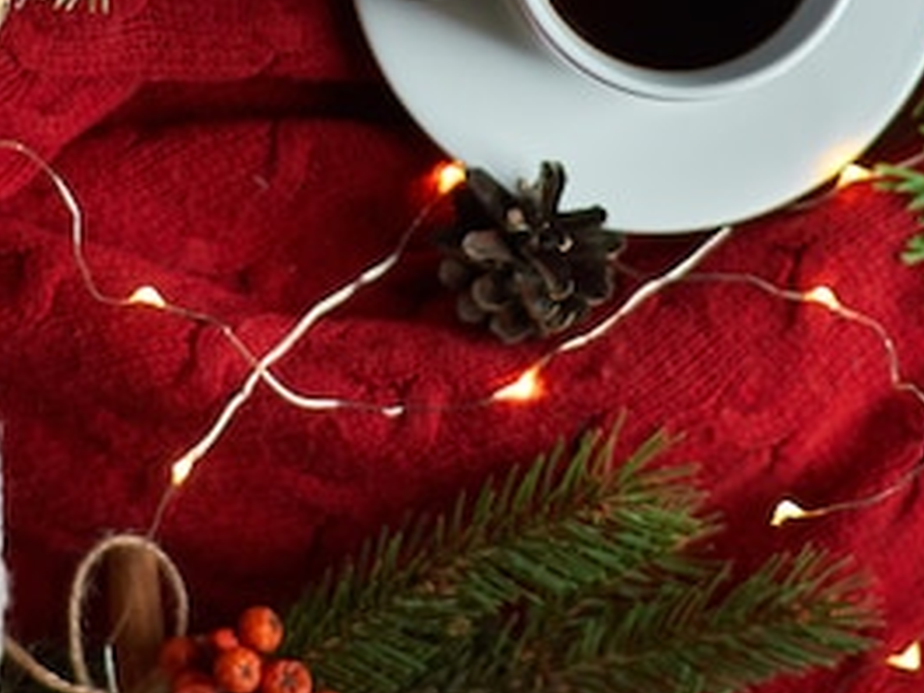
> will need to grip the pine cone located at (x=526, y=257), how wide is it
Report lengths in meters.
Somewhere near 0.041 m.
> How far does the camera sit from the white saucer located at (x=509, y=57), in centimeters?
That's 76.1 cm.
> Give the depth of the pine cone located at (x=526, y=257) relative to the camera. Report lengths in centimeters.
It's 75.4 cm away.
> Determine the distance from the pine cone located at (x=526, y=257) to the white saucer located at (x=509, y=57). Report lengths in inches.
Looks like 1.9 in.
